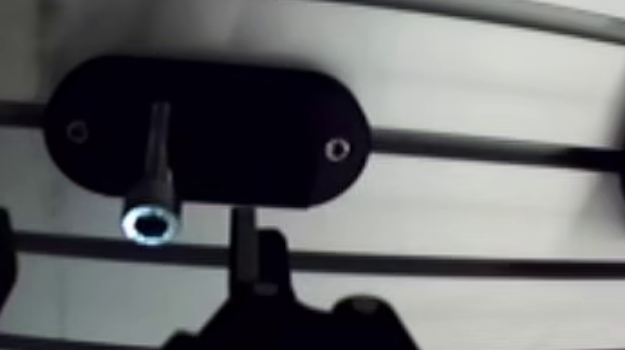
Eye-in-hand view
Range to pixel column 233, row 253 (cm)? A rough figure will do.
15
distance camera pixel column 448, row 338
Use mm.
280
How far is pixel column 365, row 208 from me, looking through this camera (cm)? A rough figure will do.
25
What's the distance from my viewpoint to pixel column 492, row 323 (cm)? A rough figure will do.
28
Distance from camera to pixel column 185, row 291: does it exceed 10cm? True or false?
True
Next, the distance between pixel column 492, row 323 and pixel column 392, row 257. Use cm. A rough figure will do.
6
